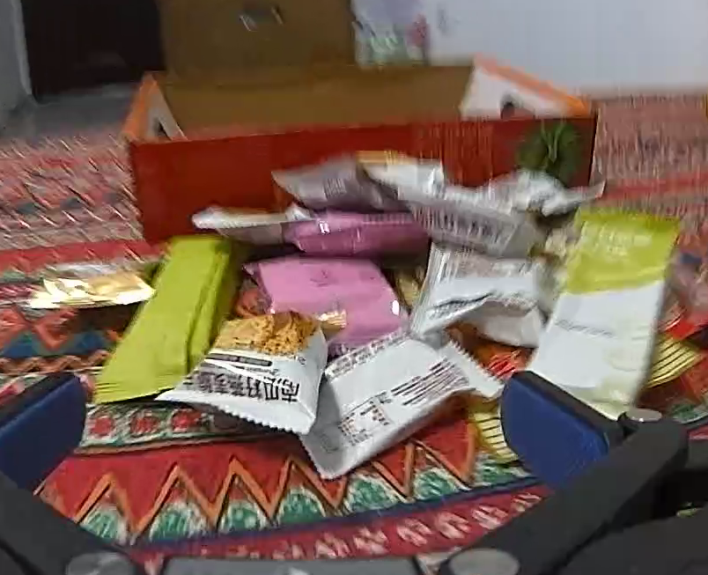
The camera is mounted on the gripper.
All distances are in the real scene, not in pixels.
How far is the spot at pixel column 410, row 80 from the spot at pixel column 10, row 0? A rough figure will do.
~445 centimeters
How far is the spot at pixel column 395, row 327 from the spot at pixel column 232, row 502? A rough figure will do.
~12 centimeters
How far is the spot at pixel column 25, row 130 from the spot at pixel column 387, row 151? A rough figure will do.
~381 centimeters
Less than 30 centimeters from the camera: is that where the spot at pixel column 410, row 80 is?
no
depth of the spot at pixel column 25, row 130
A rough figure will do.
~355 centimeters
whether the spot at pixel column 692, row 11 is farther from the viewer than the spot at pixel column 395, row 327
yes
